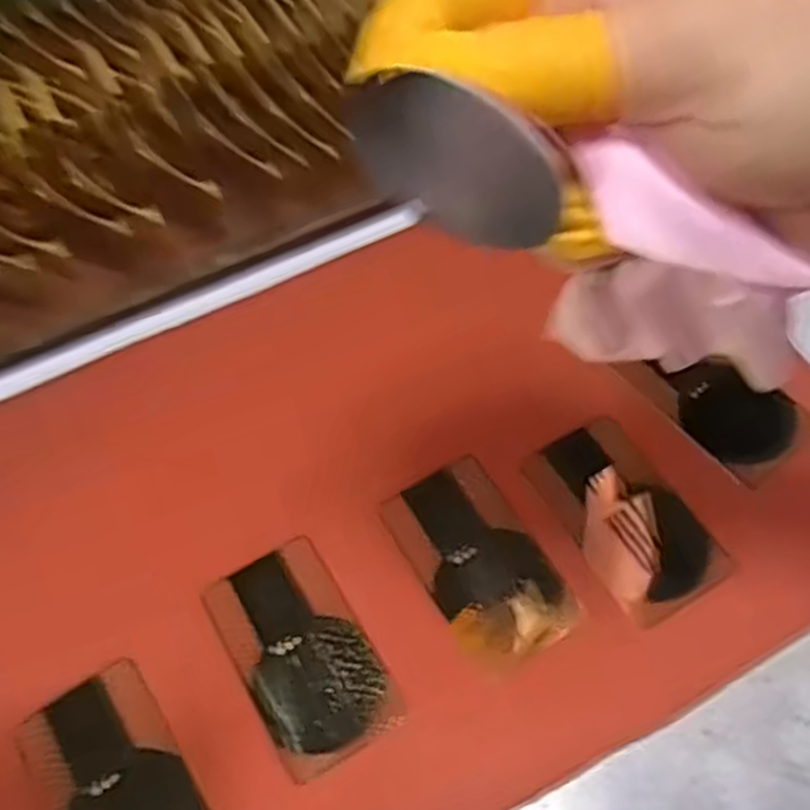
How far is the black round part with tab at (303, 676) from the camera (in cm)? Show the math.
Endpoints: (253, 560), (355, 752)
Actual size ≈ 8.4 cm
Size in the image = √((355 - 253)² + (752 - 560)²) = 217 px
Focal length ≈ 880 px
Distance = focal length × actual size / size in the image = 880 × 8.4 / 217 = 34.1 cm
